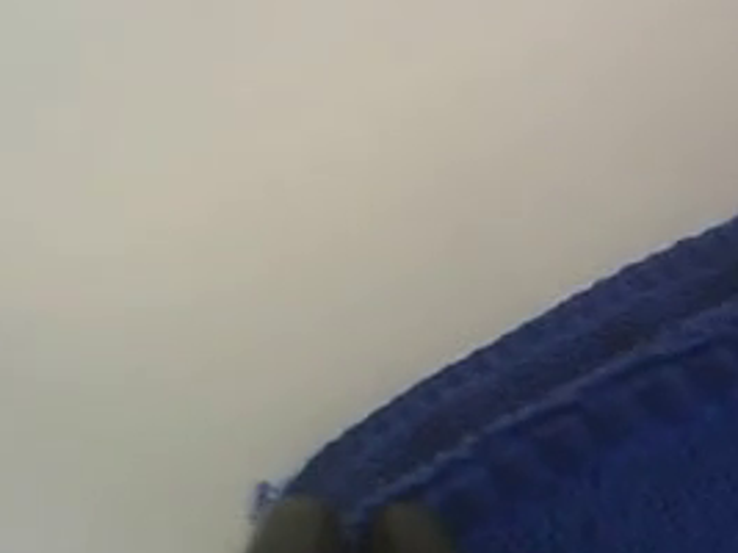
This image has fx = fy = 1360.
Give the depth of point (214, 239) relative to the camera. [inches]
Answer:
9.3 inches.
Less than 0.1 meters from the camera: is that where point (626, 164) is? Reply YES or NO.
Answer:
NO.
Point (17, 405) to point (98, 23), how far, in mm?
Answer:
72 millimeters.
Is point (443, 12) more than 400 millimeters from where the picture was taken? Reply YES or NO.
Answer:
NO.
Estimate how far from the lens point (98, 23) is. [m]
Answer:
0.252 meters.
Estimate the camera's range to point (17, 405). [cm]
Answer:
23.8 centimeters.
